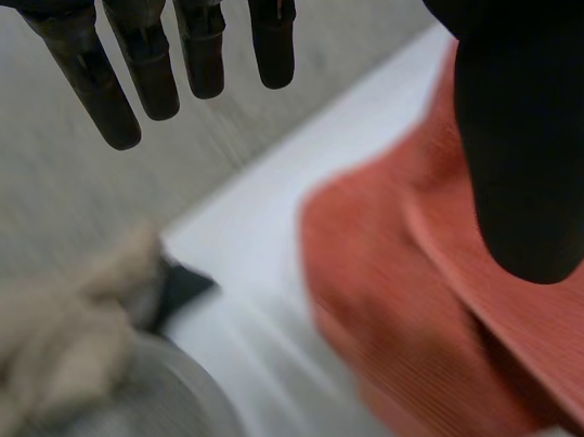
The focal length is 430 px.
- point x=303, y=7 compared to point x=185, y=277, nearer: point x=185, y=277
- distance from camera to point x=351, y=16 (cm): 73.1
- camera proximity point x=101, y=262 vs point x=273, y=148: point x=101, y=262
